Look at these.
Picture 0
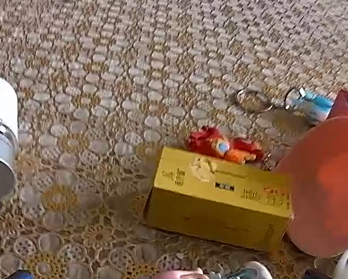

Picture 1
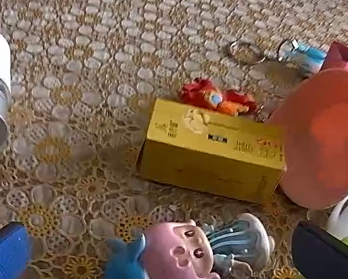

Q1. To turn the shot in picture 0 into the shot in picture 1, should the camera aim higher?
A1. no

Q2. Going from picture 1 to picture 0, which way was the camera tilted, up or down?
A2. up

